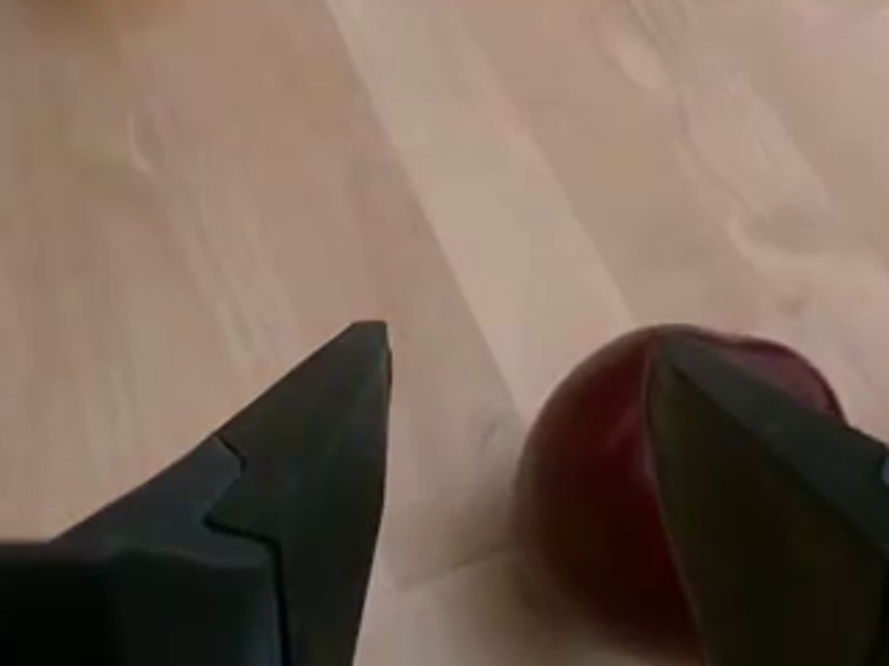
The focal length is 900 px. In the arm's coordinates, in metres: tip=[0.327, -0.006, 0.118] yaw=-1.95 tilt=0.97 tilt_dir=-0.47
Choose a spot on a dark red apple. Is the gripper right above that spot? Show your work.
Dark red apple: at (592, 543)
Going straight down, the gripper lands at: (421, 585)
Gap right in the picture ≈ 0.025 m
Gap up in the picture ≈ -0.004 m
Picture right, in the arm's axes = (cos(yaw), sin(yaw)) = (cos(-1.95), sin(-1.95)) = (-0.370, -0.929)
Picture up, in the arm's axes = (-sin(yaw), cos(yaw)) = (0.929, -0.370)
Move = gap right × picture right + gap up × picture up = 0.025 × (-0.370, -0.929) + (-0.004) × (0.929, -0.370) = (-0.013, -0.022) m
New position = tip + move = (0.327, -0.006) + (-0.013, -0.022) = (0.314, -0.028) m
Length of the move = √((-0.013)² + (-0.022)²) = 0.026 m
Lined up (within 0.02 m)? 0.026 ≥ 0.02, so no
